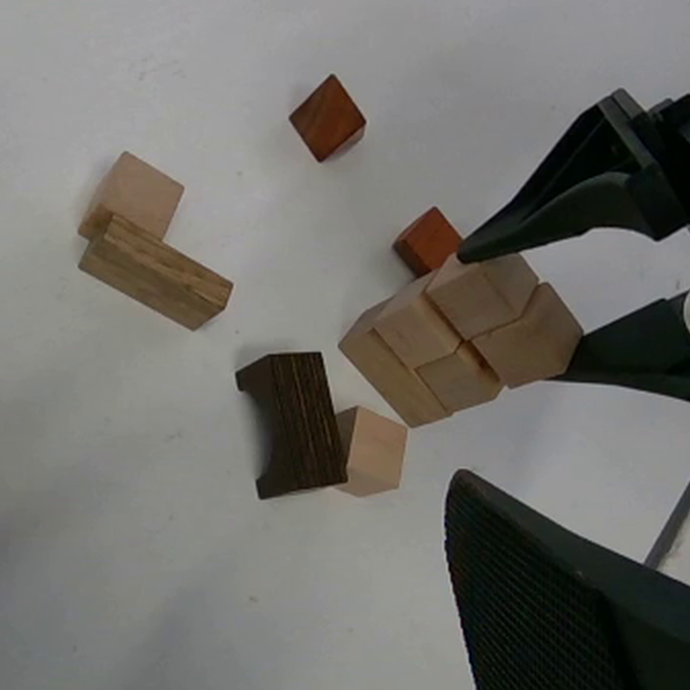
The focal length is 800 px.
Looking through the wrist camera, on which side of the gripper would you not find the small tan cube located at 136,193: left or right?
right
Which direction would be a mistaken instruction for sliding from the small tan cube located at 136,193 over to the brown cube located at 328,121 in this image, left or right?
left
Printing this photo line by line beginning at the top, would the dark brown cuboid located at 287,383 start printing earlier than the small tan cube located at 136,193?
no
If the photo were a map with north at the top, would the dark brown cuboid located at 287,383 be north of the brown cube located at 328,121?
no
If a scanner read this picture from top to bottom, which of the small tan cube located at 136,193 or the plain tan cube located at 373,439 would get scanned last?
the plain tan cube
